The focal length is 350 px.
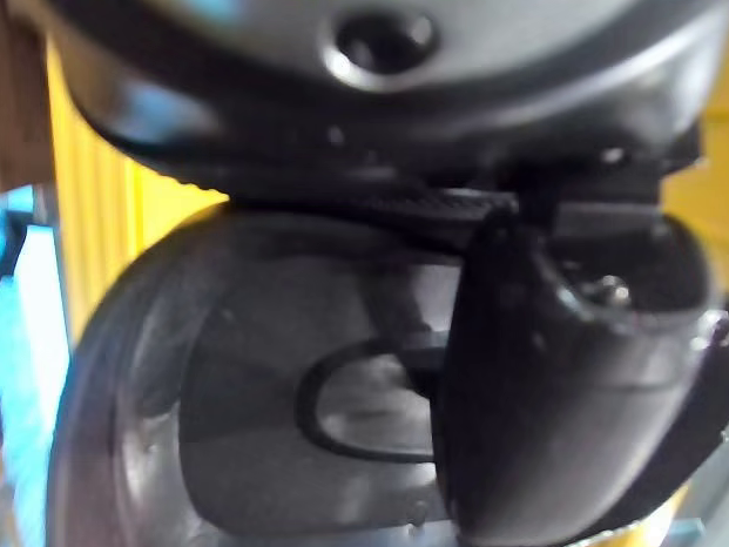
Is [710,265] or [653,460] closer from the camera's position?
[710,265]

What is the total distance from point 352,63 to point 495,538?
3.29 inches

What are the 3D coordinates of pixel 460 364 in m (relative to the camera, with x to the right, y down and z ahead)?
(0.019, 0.018, 0.066)

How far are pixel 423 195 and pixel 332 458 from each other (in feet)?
0.282

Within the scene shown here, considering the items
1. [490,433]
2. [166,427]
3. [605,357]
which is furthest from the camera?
[166,427]

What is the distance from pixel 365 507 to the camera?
116 millimetres

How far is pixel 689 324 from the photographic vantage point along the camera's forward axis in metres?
0.034

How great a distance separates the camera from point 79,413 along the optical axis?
67 mm

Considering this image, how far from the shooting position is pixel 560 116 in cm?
4.6

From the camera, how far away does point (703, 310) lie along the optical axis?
0.035 meters

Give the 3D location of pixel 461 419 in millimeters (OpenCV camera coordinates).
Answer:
(20, 30, 68)

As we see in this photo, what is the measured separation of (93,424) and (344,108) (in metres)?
0.075

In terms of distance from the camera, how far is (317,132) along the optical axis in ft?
0.167

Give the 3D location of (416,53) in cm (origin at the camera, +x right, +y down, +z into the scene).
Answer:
(0.6, -2.6, 4.3)

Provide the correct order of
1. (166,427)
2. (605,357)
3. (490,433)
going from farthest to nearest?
(166,427) → (490,433) → (605,357)

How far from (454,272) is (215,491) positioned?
0.087 metres

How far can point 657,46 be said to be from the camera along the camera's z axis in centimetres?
3.4

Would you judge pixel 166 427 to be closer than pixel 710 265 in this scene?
No

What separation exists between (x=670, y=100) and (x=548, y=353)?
1.24 inches

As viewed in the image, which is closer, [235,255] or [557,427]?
[557,427]

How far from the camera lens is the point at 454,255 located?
0.080 m

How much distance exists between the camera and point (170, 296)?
8.0 centimetres
